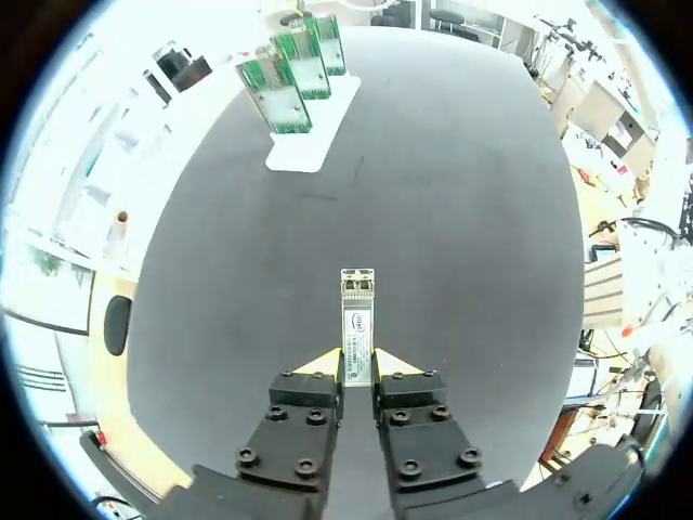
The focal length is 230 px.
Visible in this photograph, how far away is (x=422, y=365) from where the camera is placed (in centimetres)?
19.9

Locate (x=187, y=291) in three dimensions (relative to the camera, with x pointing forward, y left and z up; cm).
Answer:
(24.8, 23.2, -3.7)

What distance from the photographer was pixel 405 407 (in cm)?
7.2

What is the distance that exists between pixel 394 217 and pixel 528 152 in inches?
10.11

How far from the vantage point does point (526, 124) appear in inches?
10.22

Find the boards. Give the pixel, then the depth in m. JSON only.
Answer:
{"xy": [290, 78], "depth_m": 0.161}

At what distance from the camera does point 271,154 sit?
282mm

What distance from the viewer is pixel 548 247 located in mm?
210

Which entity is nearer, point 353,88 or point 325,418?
point 325,418

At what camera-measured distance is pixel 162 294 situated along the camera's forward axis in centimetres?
25.3

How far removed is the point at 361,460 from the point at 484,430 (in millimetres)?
137

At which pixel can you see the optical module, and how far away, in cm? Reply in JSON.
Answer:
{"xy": [356, 315], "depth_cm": 10.0}

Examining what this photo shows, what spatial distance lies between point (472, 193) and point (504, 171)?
7.2 cm

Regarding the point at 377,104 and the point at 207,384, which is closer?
the point at 207,384

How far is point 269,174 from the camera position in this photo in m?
0.276

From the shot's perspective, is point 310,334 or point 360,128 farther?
point 360,128

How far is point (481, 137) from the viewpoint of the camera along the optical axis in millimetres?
258

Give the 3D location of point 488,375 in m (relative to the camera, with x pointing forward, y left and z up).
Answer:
(0.186, -0.135, -0.113)

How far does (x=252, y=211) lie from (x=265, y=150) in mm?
108
